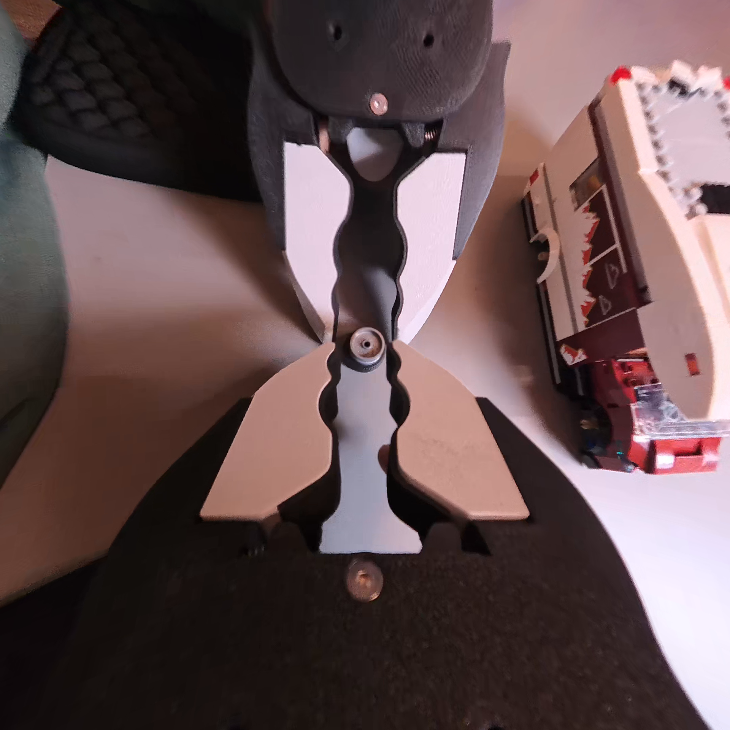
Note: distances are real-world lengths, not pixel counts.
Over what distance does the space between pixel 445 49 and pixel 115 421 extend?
0.693 ft

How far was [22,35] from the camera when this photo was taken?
196 mm

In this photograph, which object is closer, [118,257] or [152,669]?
[152,669]

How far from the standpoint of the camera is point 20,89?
0.171 metres

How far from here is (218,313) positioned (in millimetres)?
174

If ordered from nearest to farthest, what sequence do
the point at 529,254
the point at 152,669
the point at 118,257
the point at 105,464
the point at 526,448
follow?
the point at 152,669
the point at 526,448
the point at 105,464
the point at 118,257
the point at 529,254

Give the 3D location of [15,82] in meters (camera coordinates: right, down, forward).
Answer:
(-0.189, -0.153, 0.166)

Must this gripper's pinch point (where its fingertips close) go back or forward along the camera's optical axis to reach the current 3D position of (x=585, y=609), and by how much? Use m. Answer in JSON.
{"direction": "back", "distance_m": 0.095}

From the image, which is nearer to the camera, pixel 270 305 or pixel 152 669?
pixel 152 669

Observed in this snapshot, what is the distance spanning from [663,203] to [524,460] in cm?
13.0

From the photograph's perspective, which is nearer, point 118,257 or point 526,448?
point 526,448

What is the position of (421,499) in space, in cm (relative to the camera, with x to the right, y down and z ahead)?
(1.2, 3.0, 6.8)

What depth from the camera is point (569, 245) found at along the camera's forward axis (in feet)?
0.559

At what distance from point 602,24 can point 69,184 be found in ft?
1.397

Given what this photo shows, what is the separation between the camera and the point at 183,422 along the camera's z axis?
15.9cm

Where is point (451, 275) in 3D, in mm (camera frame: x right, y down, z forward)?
(55, -57, 194)

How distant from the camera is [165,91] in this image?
179 millimetres

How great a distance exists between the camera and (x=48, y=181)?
0.592 ft

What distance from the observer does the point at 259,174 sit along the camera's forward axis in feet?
0.406

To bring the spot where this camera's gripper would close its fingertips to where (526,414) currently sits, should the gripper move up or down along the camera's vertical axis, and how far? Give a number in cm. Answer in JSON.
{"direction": "down", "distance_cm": 3.7}

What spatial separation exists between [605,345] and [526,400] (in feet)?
0.161

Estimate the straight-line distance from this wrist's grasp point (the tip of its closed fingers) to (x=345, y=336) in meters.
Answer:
0.036

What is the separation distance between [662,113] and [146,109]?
26.3 centimetres

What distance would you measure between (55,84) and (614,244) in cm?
30.9

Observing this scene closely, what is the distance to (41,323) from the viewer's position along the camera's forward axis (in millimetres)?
155

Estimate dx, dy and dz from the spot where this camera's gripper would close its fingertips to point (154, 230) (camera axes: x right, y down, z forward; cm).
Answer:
(-12.4, -7.1, 3.6)

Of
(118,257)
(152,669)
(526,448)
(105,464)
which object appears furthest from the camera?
(118,257)
